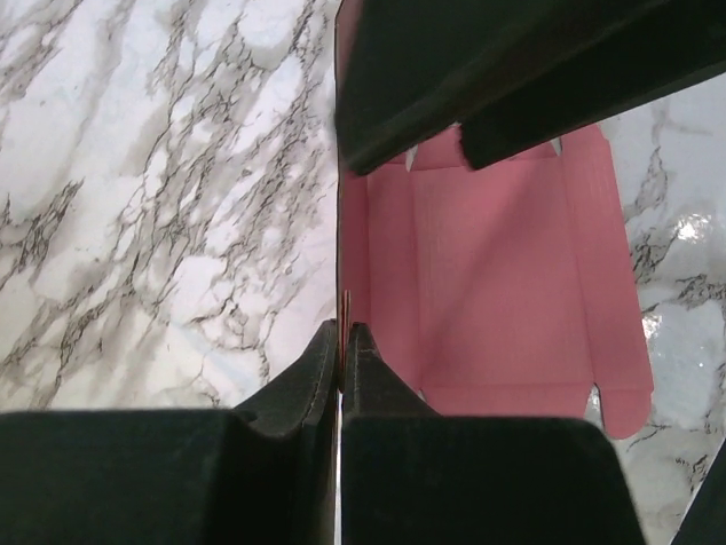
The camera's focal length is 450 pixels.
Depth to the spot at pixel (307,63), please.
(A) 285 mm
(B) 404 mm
A
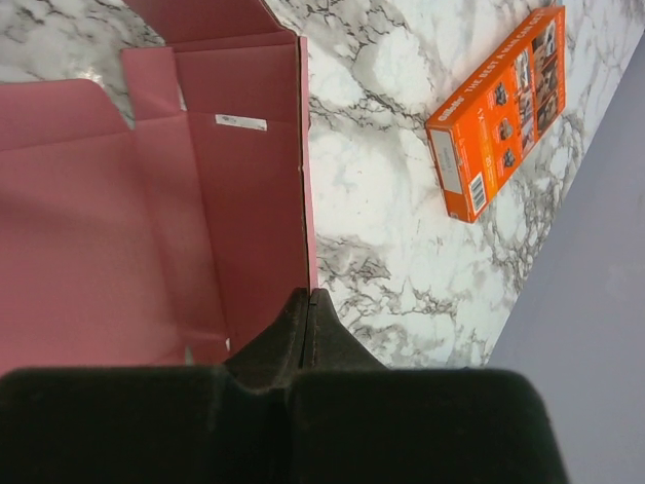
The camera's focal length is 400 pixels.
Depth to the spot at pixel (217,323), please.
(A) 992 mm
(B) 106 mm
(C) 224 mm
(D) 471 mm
C
